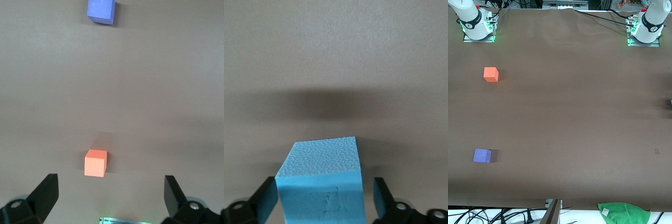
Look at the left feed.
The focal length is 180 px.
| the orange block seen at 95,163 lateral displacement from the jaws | Left: 7.6cm |
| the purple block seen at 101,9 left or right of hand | Left |
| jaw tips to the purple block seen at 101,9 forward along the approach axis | 32.0cm |
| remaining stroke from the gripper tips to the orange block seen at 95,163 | 37.7cm |
